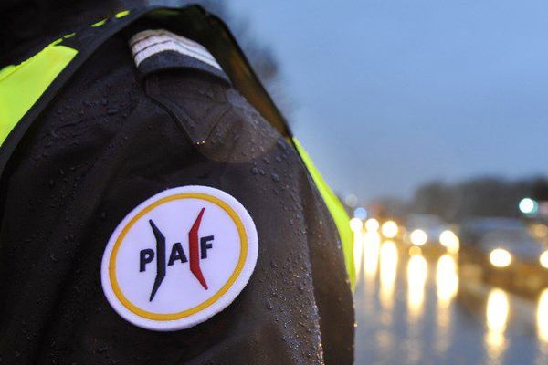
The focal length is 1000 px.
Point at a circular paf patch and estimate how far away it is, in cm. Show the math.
Location: (180, 257)
Edges: (110, 303), (246, 212)
Apparent size = sqrt((246 - 110)^2 + (303 - 212)^2) = 164 px
Real size ≈ 8.5 cm
Depth = focal length * real size / apparent size = 1000 * 8.5 / 164 = 51.8 cm
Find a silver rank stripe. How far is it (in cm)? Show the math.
Location: (168, 44)
Edges: (130, 40), (218, 64)
Apparent size = sqrt((218 - 130)^2 + (64 - 40)^2) = 91 px
Real size ≈ 5.5 cm
Depth = focal length * real size / apparent size = 1000 * 5.5 / 91 = 60.4 cm
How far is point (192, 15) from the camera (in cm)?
65.8
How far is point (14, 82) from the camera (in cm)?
60.3
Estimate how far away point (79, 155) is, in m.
0.56
